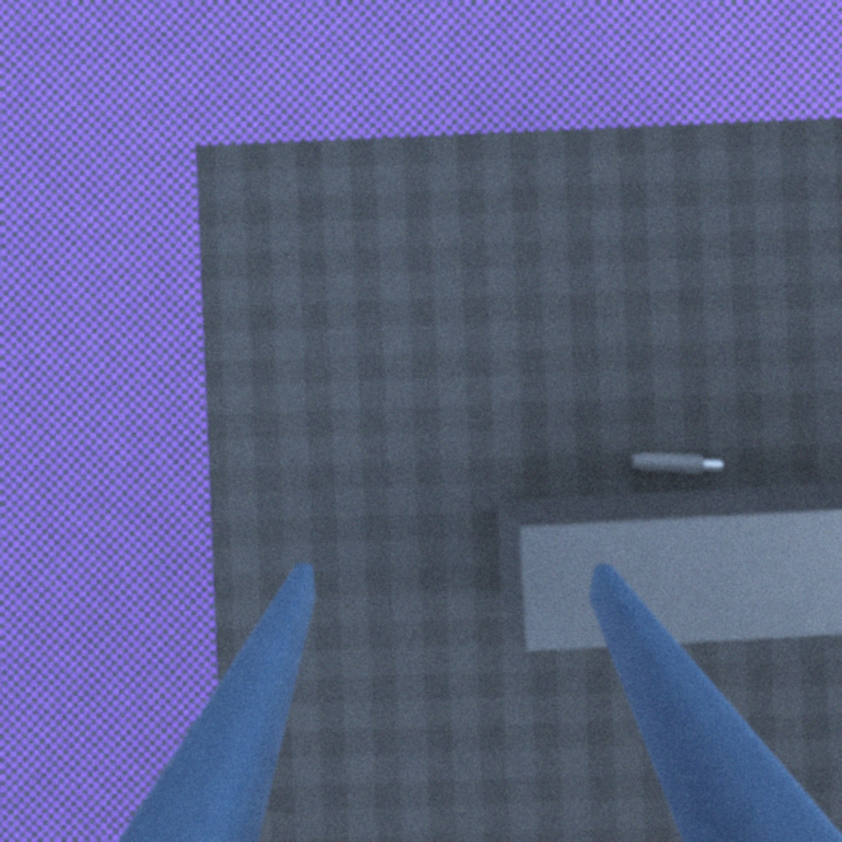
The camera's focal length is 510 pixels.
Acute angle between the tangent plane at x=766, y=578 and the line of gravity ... 90 degrees
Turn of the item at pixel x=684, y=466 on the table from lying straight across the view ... 3 degrees
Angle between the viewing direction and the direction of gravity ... 0 degrees
